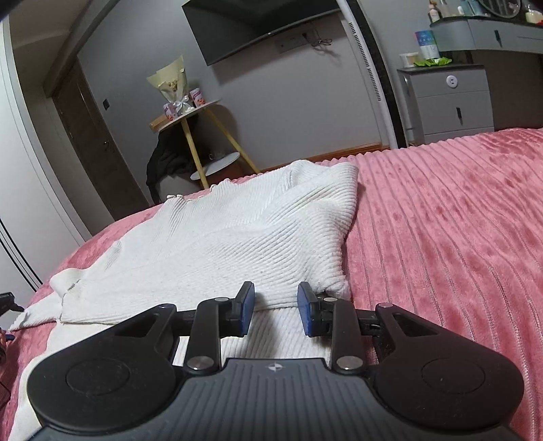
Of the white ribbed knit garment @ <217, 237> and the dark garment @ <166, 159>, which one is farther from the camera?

the dark garment

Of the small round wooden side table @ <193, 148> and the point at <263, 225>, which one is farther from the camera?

the small round wooden side table @ <193, 148>

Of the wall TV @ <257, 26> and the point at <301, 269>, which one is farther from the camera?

the wall TV @ <257, 26>

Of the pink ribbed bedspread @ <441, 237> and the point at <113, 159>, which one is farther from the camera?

the point at <113, 159>

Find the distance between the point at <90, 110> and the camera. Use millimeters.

2023 mm

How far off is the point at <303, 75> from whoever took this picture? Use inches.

55.7 in

